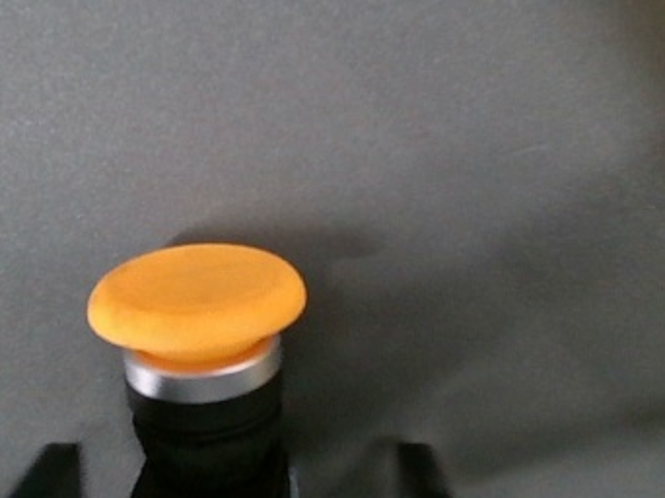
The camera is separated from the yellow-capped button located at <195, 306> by 5 in.
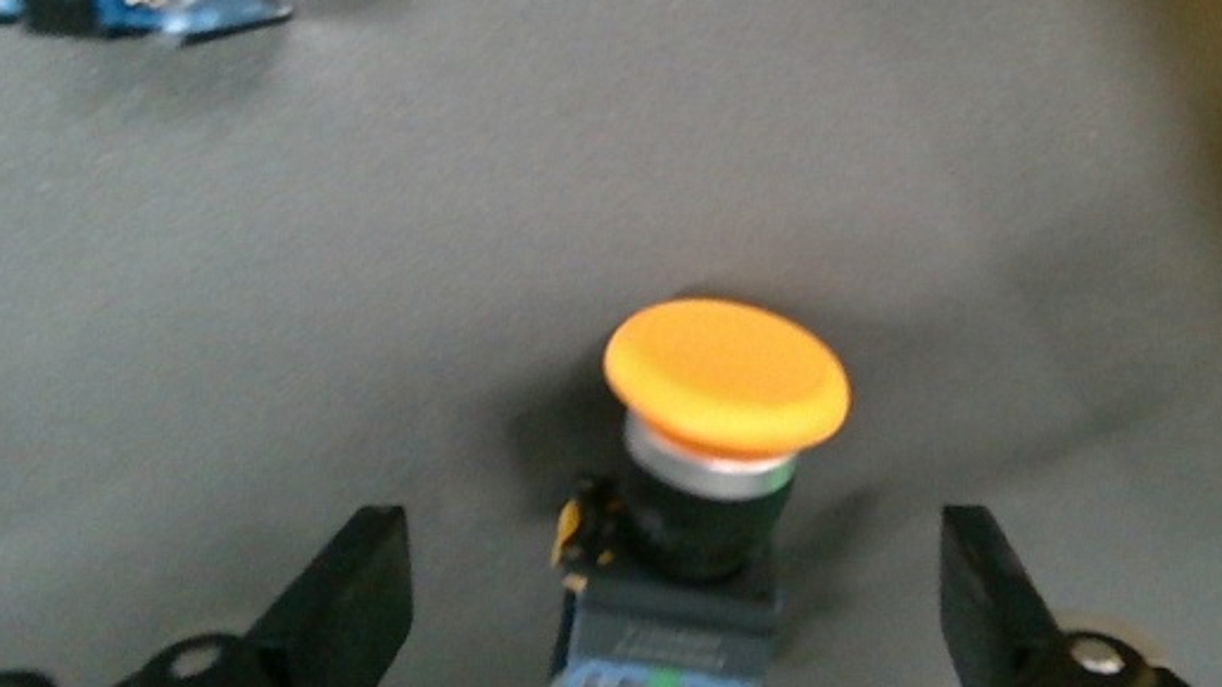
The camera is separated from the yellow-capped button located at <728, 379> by 6 in.
